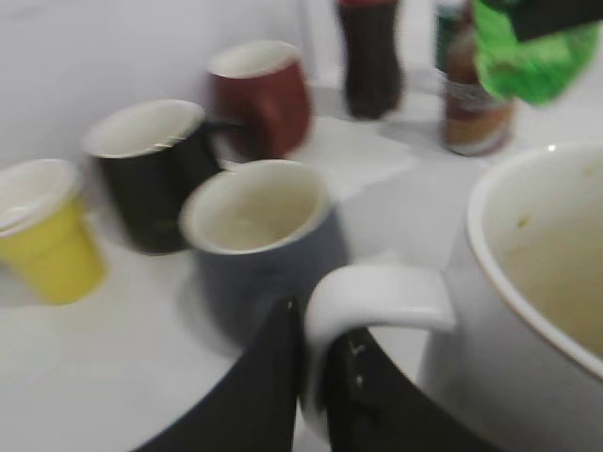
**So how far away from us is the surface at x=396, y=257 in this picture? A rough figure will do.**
12 inches

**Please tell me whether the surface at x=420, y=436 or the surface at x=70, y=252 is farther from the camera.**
the surface at x=70, y=252

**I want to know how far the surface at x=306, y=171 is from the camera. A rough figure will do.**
10 inches

